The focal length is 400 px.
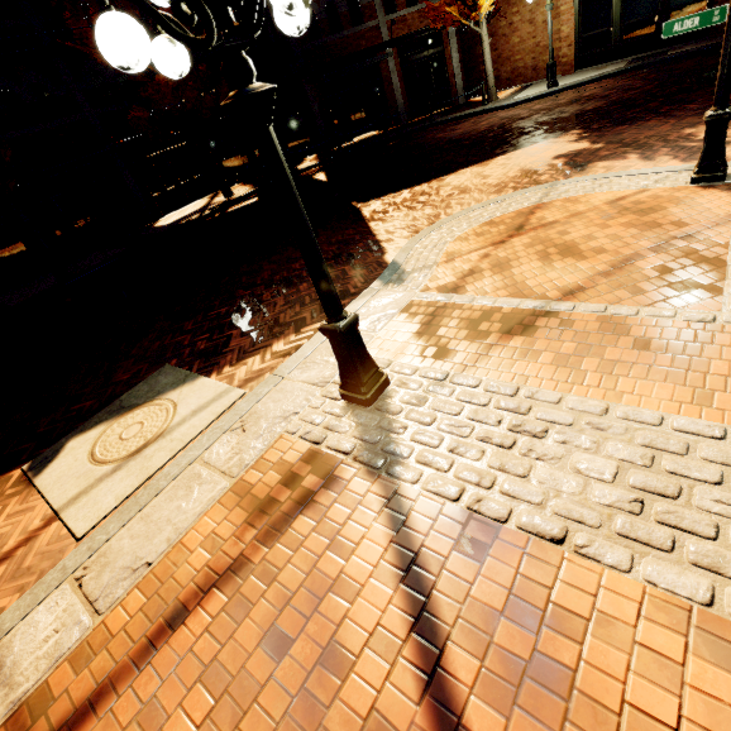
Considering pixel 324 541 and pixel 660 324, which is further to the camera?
pixel 660 324

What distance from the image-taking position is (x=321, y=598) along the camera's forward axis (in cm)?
261

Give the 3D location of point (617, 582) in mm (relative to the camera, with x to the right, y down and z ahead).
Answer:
(1355, 1156, 2174)

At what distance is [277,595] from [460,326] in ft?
10.1

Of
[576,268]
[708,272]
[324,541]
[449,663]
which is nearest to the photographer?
[449,663]

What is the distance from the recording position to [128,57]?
199 cm

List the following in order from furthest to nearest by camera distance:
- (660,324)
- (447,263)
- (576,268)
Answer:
(447,263) → (576,268) → (660,324)

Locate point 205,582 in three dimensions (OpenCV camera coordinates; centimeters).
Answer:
(-112, 153, 296)

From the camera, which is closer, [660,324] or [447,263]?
[660,324]

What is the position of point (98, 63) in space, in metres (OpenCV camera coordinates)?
(-9.92, -11.24, 14.92)

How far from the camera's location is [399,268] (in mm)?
6128

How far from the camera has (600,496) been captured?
2.53 metres

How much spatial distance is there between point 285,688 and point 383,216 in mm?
8442

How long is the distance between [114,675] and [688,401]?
4250 millimetres

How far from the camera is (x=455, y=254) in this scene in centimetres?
611

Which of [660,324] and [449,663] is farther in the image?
[660,324]

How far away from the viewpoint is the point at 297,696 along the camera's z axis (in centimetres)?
225

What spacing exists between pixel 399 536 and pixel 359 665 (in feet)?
2.42

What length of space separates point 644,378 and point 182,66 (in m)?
4.11

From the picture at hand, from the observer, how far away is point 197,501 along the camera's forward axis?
11.7 feet

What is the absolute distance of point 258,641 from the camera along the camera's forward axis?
99.7 inches

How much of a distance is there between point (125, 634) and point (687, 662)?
328 centimetres

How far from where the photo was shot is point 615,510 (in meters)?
2.44
